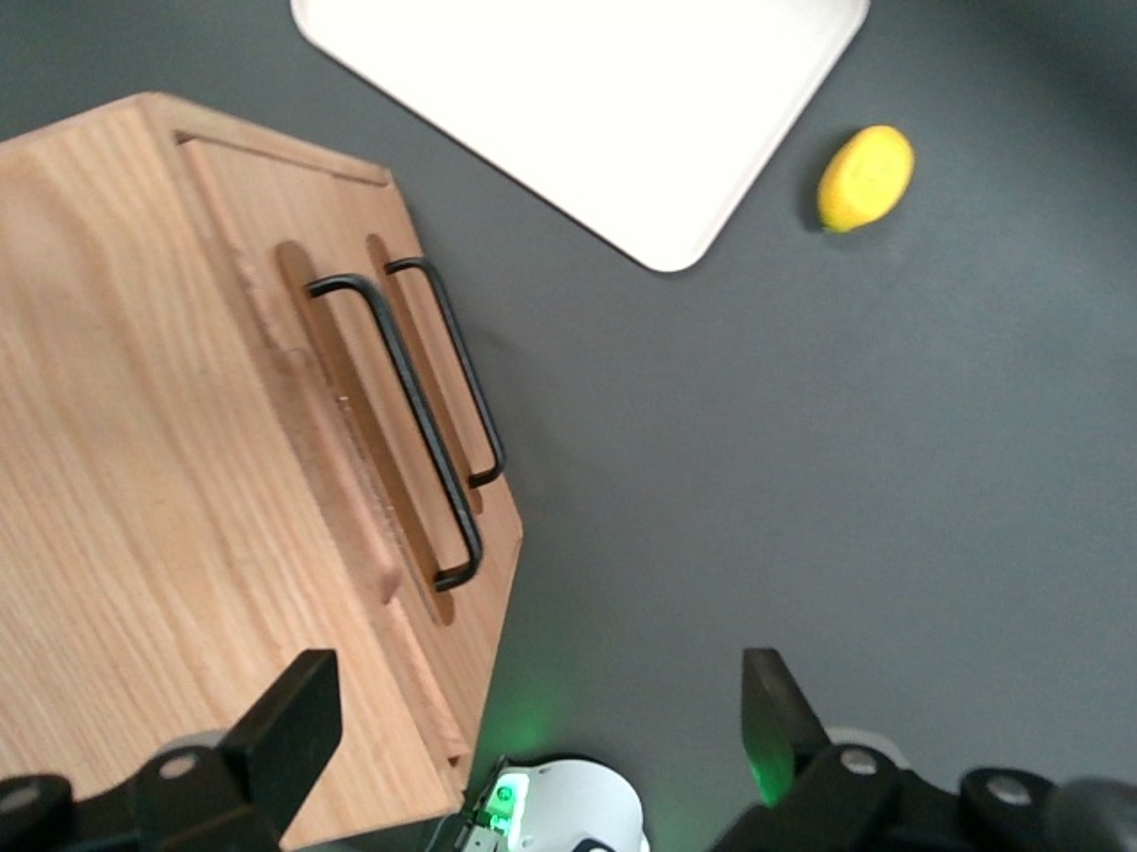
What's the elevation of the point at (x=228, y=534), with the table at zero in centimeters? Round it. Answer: 34
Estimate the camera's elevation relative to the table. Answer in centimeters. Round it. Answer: 60
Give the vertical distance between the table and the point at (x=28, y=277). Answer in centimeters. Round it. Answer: 34
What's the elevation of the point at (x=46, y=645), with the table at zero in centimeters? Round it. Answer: 34
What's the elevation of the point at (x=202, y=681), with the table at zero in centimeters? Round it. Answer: 34
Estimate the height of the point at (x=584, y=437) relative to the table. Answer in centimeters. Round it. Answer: 0
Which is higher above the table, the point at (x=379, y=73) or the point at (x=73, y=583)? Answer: point at (x=73, y=583)
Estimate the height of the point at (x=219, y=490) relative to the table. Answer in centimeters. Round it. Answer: 34
